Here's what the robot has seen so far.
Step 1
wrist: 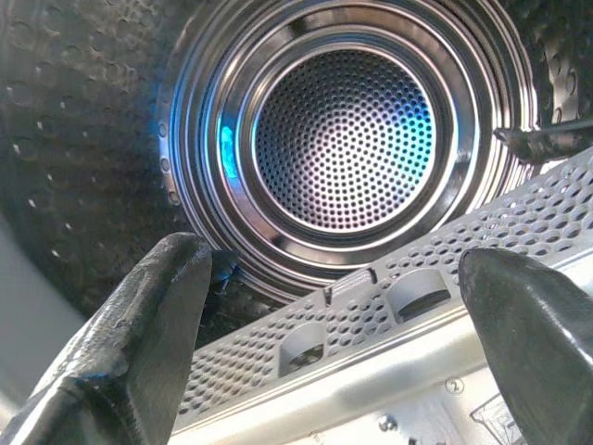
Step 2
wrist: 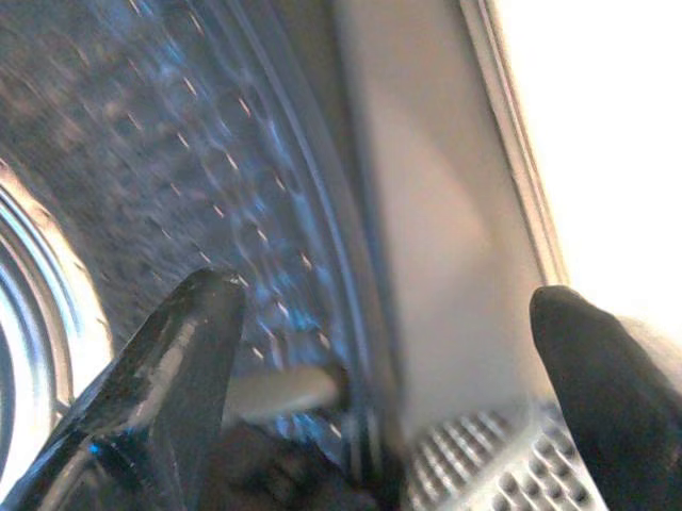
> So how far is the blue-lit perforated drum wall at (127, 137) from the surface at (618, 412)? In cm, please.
42.0
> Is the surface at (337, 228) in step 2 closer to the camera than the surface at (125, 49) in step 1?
Yes
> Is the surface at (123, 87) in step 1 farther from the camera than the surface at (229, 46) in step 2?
Yes
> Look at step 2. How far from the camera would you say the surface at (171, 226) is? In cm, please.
40.3
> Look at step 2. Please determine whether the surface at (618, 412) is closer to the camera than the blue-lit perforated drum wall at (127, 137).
Yes
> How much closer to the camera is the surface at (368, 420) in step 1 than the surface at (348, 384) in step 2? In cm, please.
14.0
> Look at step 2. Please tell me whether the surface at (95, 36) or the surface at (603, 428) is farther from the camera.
surface at (95, 36)
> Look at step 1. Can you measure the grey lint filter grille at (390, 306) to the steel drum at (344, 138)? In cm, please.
53.5
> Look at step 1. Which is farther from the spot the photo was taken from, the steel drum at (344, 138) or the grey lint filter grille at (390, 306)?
steel drum
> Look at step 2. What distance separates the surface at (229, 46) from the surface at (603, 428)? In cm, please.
29.9
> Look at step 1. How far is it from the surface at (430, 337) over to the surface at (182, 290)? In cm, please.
10.1
